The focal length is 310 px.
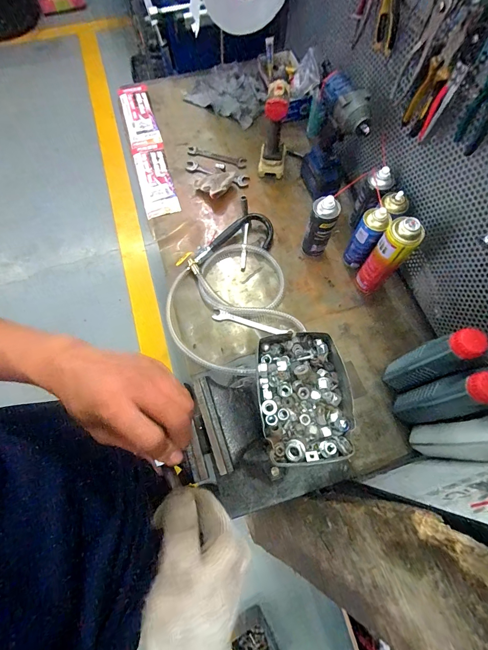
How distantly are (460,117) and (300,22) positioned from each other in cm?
78.9

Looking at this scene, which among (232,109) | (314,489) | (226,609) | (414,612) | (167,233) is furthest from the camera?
(232,109)

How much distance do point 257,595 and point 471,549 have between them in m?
1.309

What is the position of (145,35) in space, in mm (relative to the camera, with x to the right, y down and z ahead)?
(-607, -1789, 1933)

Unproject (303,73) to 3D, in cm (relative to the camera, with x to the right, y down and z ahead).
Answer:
(19.2, -80.7, 101.3)

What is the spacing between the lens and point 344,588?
1.775 ft

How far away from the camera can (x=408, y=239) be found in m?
0.630

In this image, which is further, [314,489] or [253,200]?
[253,200]

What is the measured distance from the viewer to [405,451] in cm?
68.1

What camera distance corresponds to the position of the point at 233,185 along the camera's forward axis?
94.5cm

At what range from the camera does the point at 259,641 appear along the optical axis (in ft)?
3.720

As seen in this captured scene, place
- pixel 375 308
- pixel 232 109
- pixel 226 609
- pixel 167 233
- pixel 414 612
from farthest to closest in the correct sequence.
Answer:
pixel 232 109
pixel 167 233
pixel 375 308
pixel 414 612
pixel 226 609

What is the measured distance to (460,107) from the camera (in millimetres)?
556

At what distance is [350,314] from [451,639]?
59.8 centimetres

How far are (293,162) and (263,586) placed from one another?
1588mm

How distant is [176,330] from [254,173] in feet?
1.795

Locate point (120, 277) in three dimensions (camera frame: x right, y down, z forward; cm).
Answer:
(-67.5, -26.2, 171.0)

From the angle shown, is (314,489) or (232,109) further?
(232,109)

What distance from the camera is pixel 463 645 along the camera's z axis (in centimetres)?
31.5

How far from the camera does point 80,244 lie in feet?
5.893

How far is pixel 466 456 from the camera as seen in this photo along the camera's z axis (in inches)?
21.10

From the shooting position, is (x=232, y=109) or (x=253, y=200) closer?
(x=253, y=200)

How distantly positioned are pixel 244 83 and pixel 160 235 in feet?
2.217
